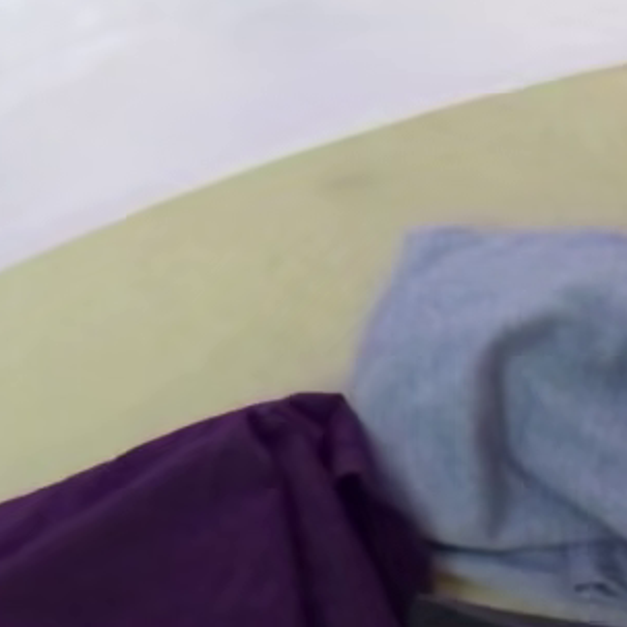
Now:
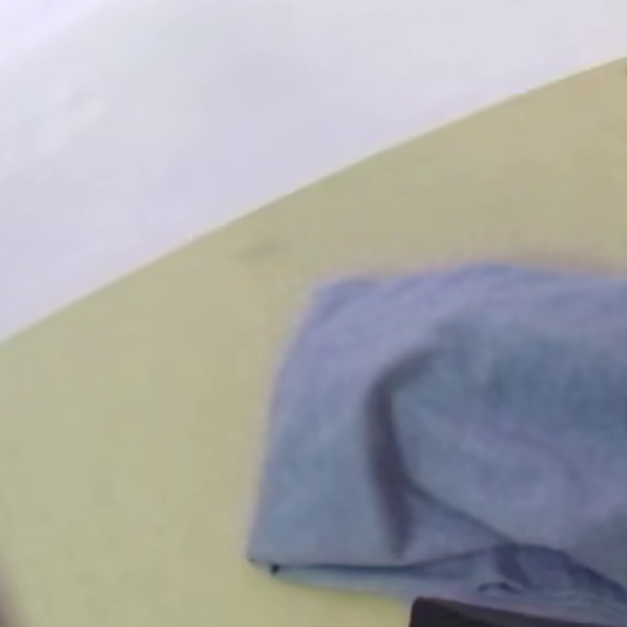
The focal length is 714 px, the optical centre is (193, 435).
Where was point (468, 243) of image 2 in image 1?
[574, 207]
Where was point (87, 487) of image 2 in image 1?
[135, 421]
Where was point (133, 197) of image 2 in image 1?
[199, 114]
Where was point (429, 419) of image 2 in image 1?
[546, 393]
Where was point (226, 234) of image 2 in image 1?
[307, 162]
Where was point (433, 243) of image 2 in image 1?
[536, 201]
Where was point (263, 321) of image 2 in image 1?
[347, 260]
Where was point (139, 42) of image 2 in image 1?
out of view
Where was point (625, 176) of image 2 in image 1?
out of view
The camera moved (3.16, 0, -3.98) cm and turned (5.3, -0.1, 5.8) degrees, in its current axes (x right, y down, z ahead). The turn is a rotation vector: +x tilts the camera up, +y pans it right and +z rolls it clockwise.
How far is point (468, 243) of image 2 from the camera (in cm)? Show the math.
In image 1: (574, 207)
Lens distortion: too large to triangulate
Estimated depth ~ 36.5 cm
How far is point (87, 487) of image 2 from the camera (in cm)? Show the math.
In image 1: (135, 421)
Lens distortion: small
Corrected for the turn = (135, 421) rotated by (-5.3, 0.1, -5.8) degrees = (138, 493)
Shift in x = 138 - 87 = 51 px
Pixels from centre = 138 - 193 = -55 px
Depth = (focal length * move right - pixels from centre * move ahead) / shift = (714 * 3.16 - (-55) * (-3.98)) / 51 = (2256.24 - 218.9) / 51 = 2037.34 / 51 = 39.9 cm
